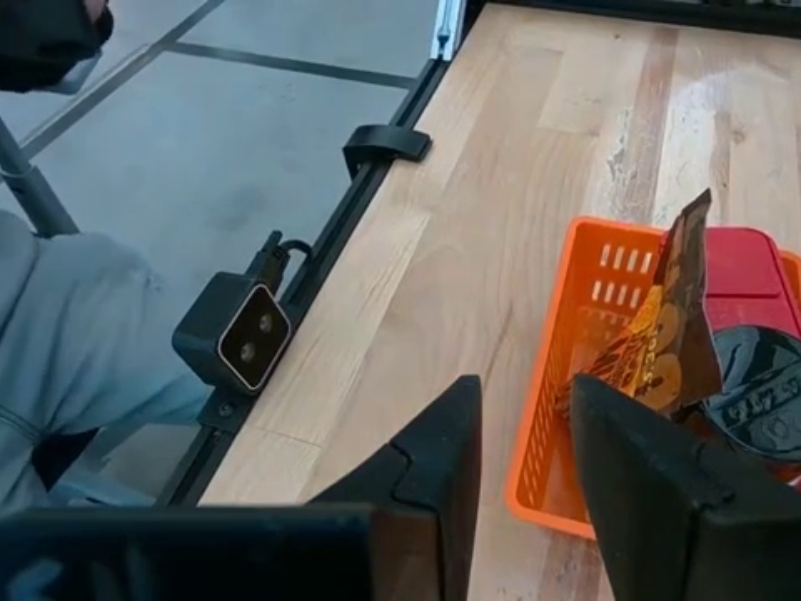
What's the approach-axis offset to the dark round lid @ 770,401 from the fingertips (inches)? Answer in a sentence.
Along where the gripper points, the separation between its tips and the dark round lid @ 770,401 is 1.5 inches.

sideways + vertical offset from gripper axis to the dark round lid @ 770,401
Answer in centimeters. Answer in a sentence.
In the gripper frame, pointing the fingers straight at the dark round lid @ 770,401 calls for a shift of 7.4 centimeters to the right and 2.4 centimeters down.

